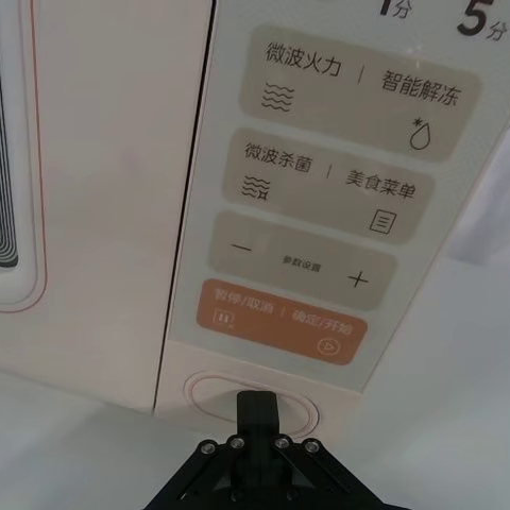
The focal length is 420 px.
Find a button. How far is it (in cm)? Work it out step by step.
Location: (347, 275)
Endpoints: (212, 238), (388, 286)
Size in pixels = √((388 - 212)² + (286 - 238)²) = 182 px
Physical size ≈ 5.8 cm
Distance = focal length · physical size / size in pixels = 420 · 5.8 / 182 = 13.4 cm
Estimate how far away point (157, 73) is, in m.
0.112
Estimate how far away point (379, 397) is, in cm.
24.6
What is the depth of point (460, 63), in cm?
9.8
